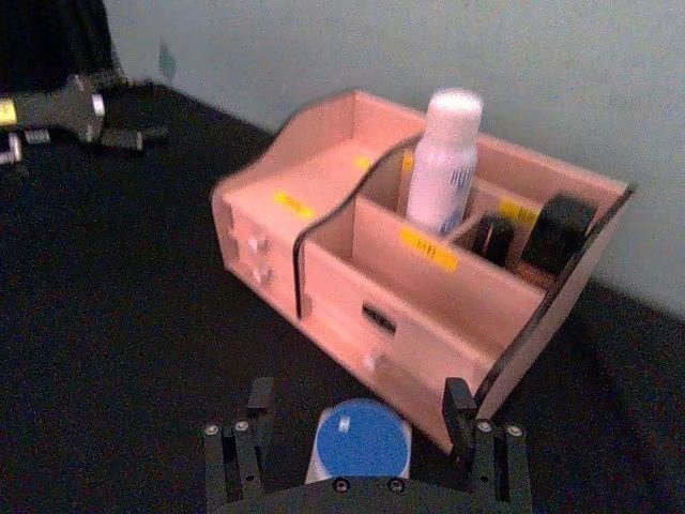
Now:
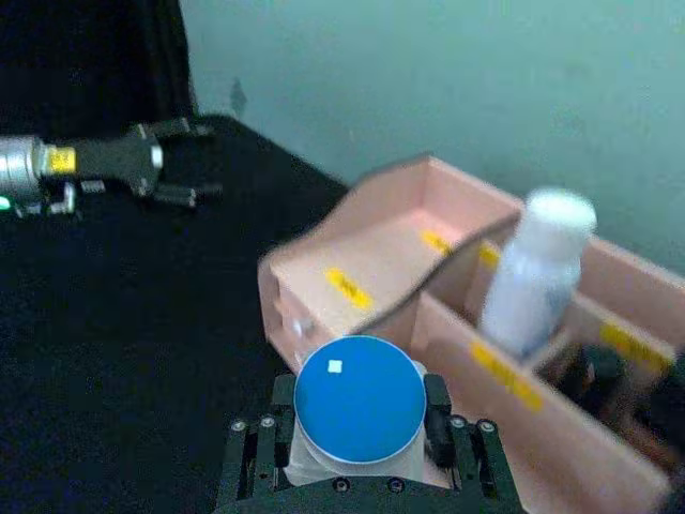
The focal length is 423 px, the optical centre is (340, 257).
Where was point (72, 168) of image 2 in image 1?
[13, 119]
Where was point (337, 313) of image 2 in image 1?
[287, 225]
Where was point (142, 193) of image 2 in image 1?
[89, 139]
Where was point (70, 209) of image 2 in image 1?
[17, 158]
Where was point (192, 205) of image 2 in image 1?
[140, 147]
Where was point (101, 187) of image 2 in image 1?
[45, 137]
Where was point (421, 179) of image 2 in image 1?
[349, 112]
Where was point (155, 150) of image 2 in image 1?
[96, 99]
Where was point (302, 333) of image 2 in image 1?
[258, 250]
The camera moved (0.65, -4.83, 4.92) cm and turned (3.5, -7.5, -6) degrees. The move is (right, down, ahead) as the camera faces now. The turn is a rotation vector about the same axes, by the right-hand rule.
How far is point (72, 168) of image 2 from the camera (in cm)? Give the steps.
Match in image 1: (13, 119)
Lens distortion: small
Corrected for the turn = (13, 119) rotated by (-3.5, 7.5, 6) degrees = (111, 130)
Disparity in x = 111 - 72 = 39 px
Pixels from centre = 111 - 340 = -229 px
Depth = (focal length * move right - pixels from centre * move ahead) / disparity = (423 * 0.65 - (-229) * 4.92) / 39 = (274.95 - (-1126.68)) / 39 = 1401.63 / 39 = 35.9 cm
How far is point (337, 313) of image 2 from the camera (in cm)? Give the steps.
Match in image 1: (287, 225)
Lens distortion: small
Corrected for the turn = (287, 225) rotated by (-3.5, 7.5, 6) degrees = (345, 249)
Disparity in y = 249 - 313 = -64 px
Pixels from centre = 249 - 257 = -8 px
Depth = (focal length * move down - pixels from centre * move ahead) / disparity = (423 * (-4.83) - (-8) * 4.92) / (-64) = (-2043.09 - (-39.36)) / (-64) = -2003.73 / (-64) = 31.3 cm
